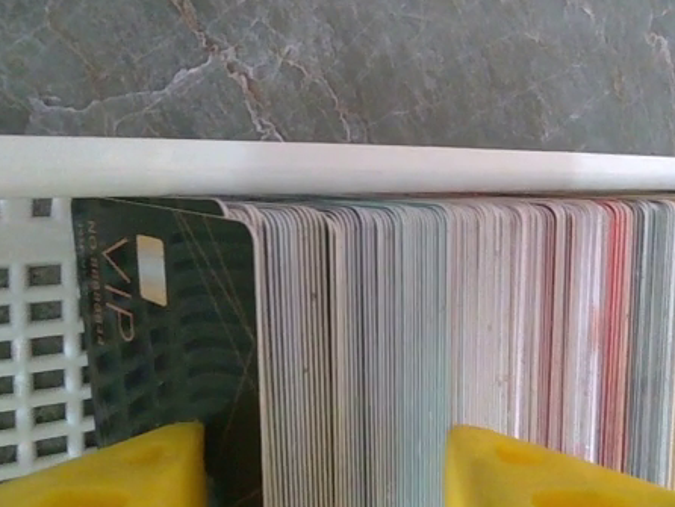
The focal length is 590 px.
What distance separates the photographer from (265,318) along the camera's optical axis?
0.278 feet

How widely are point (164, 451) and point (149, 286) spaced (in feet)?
0.094

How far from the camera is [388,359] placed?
9.9 centimetres

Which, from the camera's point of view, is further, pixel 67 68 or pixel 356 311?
pixel 67 68

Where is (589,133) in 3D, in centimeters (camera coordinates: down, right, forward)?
(-4.1, 8.6, 20.1)

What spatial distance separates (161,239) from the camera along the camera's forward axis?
0.305ft

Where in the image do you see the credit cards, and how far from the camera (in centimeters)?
[506, 327], 11.3 centimeters

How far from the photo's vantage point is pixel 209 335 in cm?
8.9

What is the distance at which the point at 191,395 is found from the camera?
95mm

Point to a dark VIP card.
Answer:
[158, 312]

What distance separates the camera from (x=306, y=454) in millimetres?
94

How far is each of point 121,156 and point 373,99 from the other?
8.5 cm

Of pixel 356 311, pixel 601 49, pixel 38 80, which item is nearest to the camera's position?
pixel 356 311

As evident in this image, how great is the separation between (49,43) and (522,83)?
13.3cm

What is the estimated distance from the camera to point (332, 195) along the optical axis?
0.105 metres

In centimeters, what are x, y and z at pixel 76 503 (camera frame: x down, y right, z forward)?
(3.0, -3.2, 7.3)

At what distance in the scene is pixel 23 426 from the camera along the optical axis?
0.396 feet
